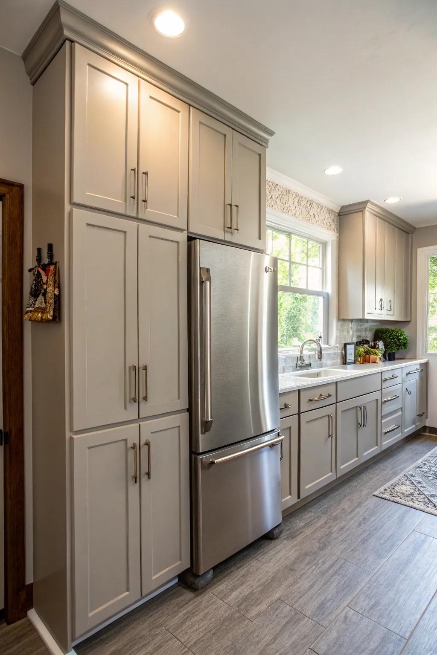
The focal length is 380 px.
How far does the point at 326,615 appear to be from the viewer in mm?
1807

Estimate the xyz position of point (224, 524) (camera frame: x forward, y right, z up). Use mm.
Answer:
(2092, 31, -1074)

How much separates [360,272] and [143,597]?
343cm

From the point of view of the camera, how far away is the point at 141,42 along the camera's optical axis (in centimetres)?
173

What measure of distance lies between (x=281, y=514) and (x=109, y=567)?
1279 mm

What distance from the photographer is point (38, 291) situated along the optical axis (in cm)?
167

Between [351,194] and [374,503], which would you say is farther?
[351,194]

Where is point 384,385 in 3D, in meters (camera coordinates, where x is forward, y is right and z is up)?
(3.84, 1.66, -0.58)

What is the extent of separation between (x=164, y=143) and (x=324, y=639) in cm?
239

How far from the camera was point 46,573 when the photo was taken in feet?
5.62

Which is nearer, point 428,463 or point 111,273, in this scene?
point 111,273

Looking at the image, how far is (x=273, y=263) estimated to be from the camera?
245cm

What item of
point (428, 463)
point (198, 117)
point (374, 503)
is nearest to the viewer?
point (198, 117)

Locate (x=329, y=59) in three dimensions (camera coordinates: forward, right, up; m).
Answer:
(1.90, 0.55, 1.32)

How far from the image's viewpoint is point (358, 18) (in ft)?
5.37

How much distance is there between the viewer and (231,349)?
2135mm

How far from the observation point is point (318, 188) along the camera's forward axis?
11.9ft

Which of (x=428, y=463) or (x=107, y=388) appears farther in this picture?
(x=428, y=463)

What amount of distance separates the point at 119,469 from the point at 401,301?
167 inches

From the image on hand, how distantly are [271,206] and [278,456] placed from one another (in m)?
2.03

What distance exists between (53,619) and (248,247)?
213cm

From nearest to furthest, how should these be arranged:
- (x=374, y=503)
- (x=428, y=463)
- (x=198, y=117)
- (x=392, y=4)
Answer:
(x=392, y=4)
(x=198, y=117)
(x=374, y=503)
(x=428, y=463)

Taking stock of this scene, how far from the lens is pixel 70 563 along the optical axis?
1556 mm
